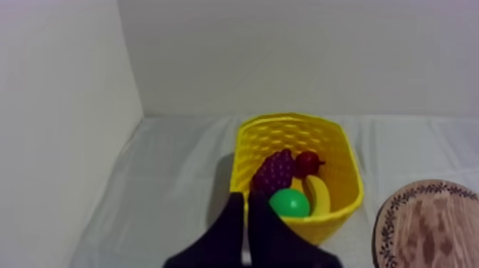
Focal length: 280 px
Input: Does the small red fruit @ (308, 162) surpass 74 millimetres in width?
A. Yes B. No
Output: B
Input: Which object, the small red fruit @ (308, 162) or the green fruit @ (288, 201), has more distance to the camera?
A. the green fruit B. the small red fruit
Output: B
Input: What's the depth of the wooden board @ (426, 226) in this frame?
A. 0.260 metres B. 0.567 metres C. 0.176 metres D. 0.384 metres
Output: D
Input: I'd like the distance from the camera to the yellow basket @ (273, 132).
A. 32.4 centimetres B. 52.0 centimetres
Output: B
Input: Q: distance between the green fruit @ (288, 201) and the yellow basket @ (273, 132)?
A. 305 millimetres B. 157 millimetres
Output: B
